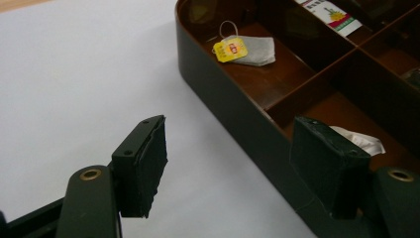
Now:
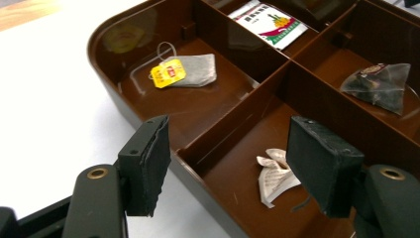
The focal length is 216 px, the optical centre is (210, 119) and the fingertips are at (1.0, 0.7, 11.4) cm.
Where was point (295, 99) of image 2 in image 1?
[351, 88]
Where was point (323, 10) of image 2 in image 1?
[377, 10]
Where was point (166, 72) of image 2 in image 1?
[229, 49]
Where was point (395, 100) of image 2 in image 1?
out of view
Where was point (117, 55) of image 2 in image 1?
[189, 23]
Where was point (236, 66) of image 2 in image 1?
[292, 52]
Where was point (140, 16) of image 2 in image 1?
out of view
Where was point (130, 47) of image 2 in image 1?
[195, 21]
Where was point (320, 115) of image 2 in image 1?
[375, 105]
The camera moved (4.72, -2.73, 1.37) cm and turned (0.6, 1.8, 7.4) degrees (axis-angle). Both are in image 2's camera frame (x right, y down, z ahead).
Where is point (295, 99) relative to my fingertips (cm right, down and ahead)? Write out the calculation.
Match in image 1: (351, 88)
Lens distortion: small
Without the rotation = (351, 88) rotated by (-0.6, -1.8, -7.4) degrees = (336, 74)
Shift in x = 336 − 295 = 41 px
Pixels from centre = 336 − 210 = 126 px
Depth = (focal length × move right − pixels from centre × move ahead) / shift = (216 × 4.72 − 126 × 1.37) / 41 = (1019.52 − 172.62) / 41 = 846.9 / 41 = 20.7 cm
Right of the camera = (x − centre x) × depth / focal length = (295 − 210) × 20.7 / 216 = 8.1 cm
Down from the camera = (y − centre y) × depth / focal length = (99 − 119) × 20.7 / 216 = -1.9 cm
From the fingertips = (right, down, depth) − fingertips = (8.1, -1.9, 20.7) − (1.0, 0.7, 11.4) = (7.1, -2.6, 9.3) cm
Would the fingertips close on that exact spot? no
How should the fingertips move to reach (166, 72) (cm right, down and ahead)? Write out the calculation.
Match in image 1: (229, 49)
Lens distortion: small
Without the rotation = (229, 49) rotated by (-0.6, -1.8, -7.4) degrees = (213, 50)
Shift in x = 213 − 166 = 47 px
Pixels from centre = 213 − 210 = 3 px
Depth = (focal length × move right − pixels from centre × move ahead) / shift = (216 × 4.72 − 3 × 1.37) / 47 = (1019.52 − 4.11) / 47 = 1015.41 / 47 = 21.6 cm
Right of the camera = (x − centre x) × depth / focal length = (166 − 210) × 21.6 / 216 = -4.4 cm
Down from the camera = (y − centre y) × depth / focal length = (72 − 119) × 21.6 / 216 = -4.7 cm
From the fingertips = (right, down, depth) − fingertips = (-4.4, -4.7, 21.6) − (1.0, 0.7, 11.4) = (-5.4, -5.4, 10.2) cm
Would the fingertips close on that exact spot? no
